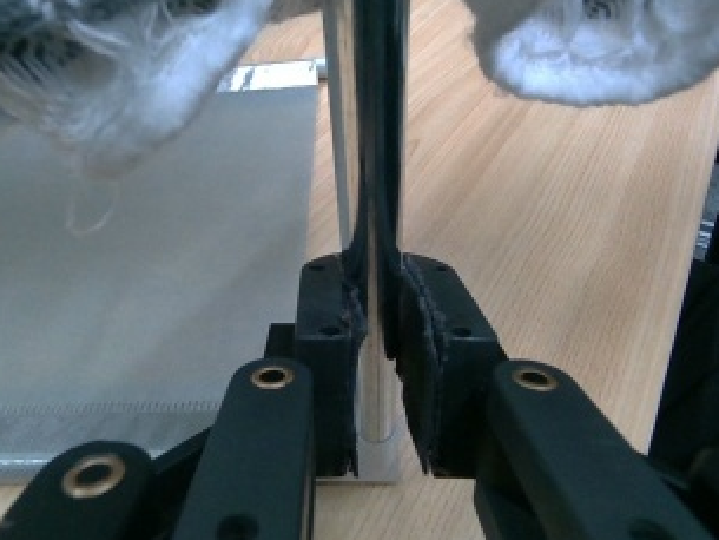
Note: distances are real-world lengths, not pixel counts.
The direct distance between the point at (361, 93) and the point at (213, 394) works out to 128 millimeters.
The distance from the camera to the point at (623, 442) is 60 millimeters.
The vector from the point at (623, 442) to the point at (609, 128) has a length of 256 millimeters.
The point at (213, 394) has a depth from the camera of 168 millimeters.
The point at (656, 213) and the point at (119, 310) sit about 227 millimeters from each other.
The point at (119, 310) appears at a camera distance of 195 millimeters.
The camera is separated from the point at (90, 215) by 239 millimeters.
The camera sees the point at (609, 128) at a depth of 276 millimeters.
